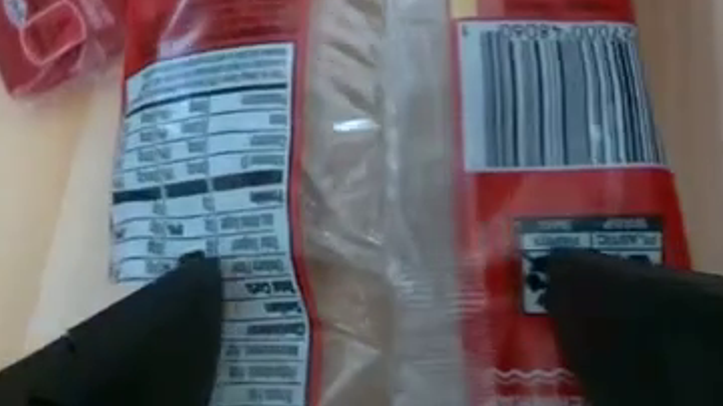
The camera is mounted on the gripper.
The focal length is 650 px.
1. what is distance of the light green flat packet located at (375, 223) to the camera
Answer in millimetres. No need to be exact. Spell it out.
no light green flat packet in view
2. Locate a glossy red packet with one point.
(390, 123)
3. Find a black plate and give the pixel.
not in frame
